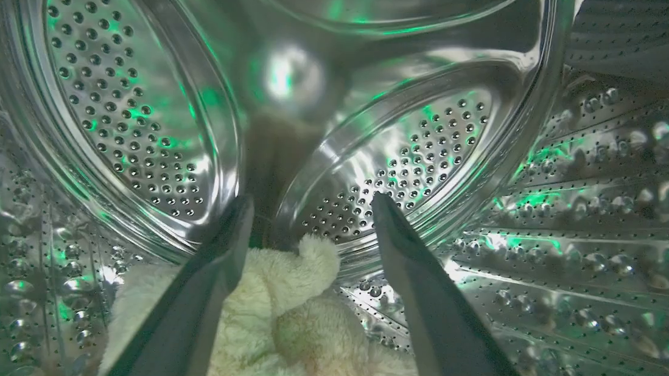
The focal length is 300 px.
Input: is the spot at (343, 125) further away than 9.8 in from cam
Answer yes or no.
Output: Yes.
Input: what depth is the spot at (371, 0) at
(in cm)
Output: Approximately 26.2 cm.
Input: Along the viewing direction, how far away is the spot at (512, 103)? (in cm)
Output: Approximately 32.8 cm.
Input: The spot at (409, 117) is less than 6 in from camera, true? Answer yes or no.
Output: No.
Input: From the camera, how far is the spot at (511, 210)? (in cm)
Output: Approximately 33.6 cm.
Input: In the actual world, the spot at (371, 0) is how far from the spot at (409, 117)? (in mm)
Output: Approximately 120 mm.
